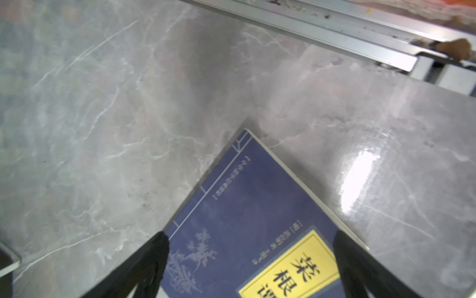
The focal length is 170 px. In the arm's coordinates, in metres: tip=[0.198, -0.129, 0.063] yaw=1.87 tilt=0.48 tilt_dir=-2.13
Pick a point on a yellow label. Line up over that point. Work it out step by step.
Yellow label: pixel (314, 267)
Spot straight below the gripper: (263, 206)
Gap right in the picture ≈ 0.035 m
Gap up in the picture ≈ -0.005 m
Picture right, in the arm's axes = (cos(yaw), sin(yaw)) = (cos(1.87), sin(1.87)) = (-0.295, 0.956)
Picture up, in the arm's axes = (-sin(yaw), cos(yaw)) = (-0.956, -0.295)
Move = gap right · picture right + gap up · picture up = 0.035 · (-0.295, 0.956) + (-0.005) · (-0.956, -0.295) = (-0.006, 0.035) m
Goal = tip + move = (0.198, -0.129) + (-0.006, 0.035) = (0.192, -0.094) m
Length of the move = √((-0.006)² + 0.035²) = 0.036 m
Lined up to begin with (within 0.02 m)? 0.036 ≥ 0.02, so no
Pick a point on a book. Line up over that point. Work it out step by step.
Book: pixel (252, 231)
Spot straight below the gripper: (263, 206)
Gap right in the picture ≈ -0.009 m
Gap up in the picture ≈ -0.022 m
Picture right, in the arm's axes = (cos(yaw), sin(yaw)) = (cos(1.87), sin(1.87)) = (-0.295, 0.956)
Picture up, in the arm's axes = (-sin(yaw), cos(yaw)) = (-0.956, -0.295)
Move = gap right · picture right + gap up · picture up = -0.009 · (-0.295, 0.956) + (-0.022) · (-0.956, -0.295) = (0.024, -0.002) m
Goal = tip + move = (0.198, -0.129) + (0.024, -0.002) = (0.222, -0.131) m
Length of the move = √(0.024² + (-0.002)²) = 0.024 m
Lined up to begin with (within 0.02 m)? 0.024 ≥ 0.02, so no
